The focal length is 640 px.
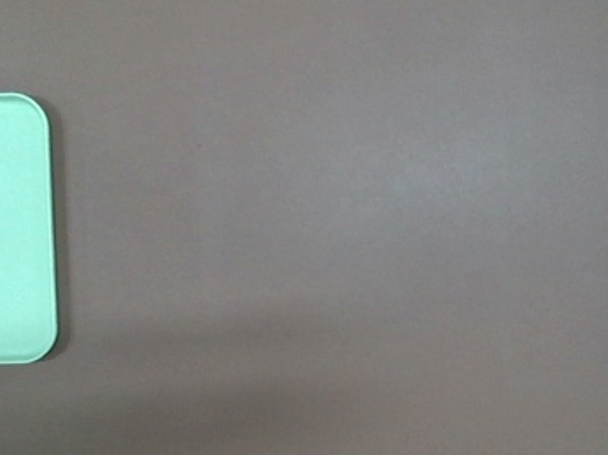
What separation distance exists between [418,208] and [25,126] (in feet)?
1.29

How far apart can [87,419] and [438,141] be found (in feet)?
1.47

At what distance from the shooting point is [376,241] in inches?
24.67

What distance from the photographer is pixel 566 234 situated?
617 millimetres

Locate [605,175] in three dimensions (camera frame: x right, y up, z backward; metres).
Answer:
(0.300, 0.051, -0.615)

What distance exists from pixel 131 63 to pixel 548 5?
41.4 cm

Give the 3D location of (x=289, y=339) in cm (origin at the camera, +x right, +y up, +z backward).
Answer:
(-1.4, -11.2, -63.0)

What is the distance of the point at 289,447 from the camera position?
24.74 inches

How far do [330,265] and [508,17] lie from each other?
0.30 meters

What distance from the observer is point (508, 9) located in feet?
2.04

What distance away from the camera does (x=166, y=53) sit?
2.096 feet

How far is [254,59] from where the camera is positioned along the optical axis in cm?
63.4

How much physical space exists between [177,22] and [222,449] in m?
0.43

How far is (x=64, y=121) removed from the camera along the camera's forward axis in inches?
25.32

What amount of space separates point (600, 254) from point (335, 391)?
0.30 m

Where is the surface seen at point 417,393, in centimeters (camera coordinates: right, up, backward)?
(11.3, -16.7, -62.3)

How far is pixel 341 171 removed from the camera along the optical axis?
0.63 metres

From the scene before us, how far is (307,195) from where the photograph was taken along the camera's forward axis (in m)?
0.63
